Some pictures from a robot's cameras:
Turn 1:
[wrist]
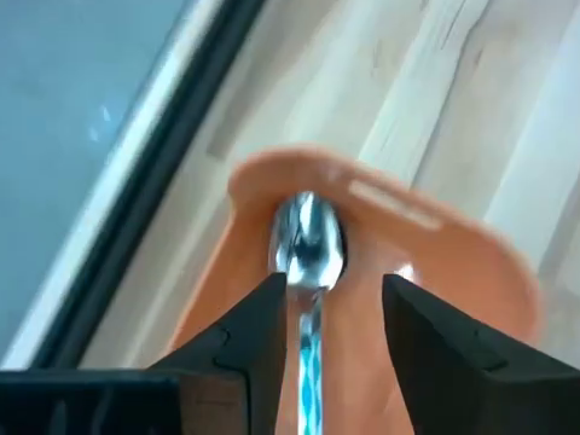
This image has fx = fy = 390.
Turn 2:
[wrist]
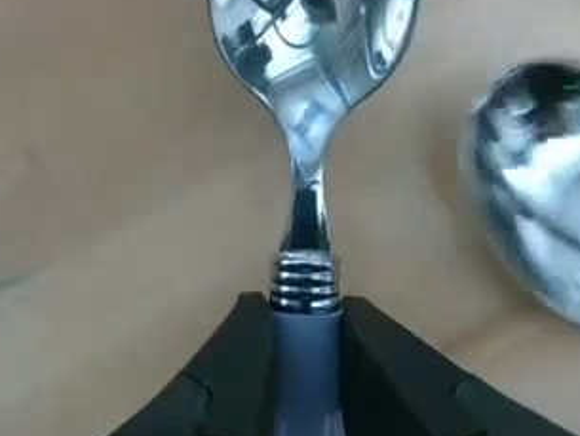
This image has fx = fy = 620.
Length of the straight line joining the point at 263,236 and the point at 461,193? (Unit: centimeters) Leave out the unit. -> 4.0
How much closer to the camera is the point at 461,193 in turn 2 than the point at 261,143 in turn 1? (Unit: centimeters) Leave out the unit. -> 12.3
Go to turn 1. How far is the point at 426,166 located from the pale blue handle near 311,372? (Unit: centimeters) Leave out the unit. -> 14.3
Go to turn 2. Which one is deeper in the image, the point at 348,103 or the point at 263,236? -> point at 263,236
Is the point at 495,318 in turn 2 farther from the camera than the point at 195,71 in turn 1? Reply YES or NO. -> NO
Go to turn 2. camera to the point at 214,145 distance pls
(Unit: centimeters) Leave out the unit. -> 12.3
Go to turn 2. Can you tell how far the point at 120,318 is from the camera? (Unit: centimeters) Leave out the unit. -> 12.4
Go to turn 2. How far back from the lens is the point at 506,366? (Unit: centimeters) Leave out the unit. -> 12.3
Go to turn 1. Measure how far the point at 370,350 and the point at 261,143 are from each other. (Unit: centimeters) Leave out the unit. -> 14.3
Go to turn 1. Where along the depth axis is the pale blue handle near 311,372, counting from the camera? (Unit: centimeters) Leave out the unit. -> 22.2
